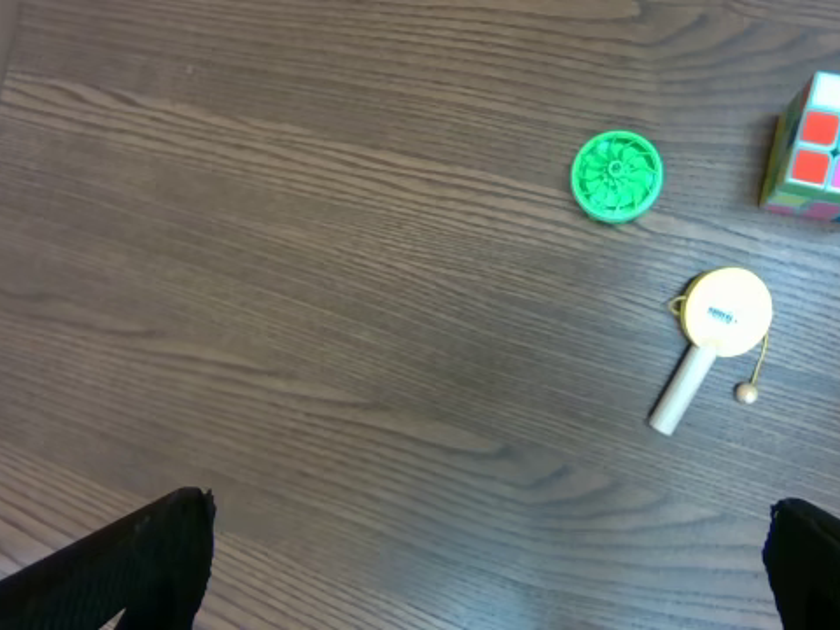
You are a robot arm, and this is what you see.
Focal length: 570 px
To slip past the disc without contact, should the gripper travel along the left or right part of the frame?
left
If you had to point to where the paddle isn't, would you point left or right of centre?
left
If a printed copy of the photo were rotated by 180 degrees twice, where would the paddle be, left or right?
right
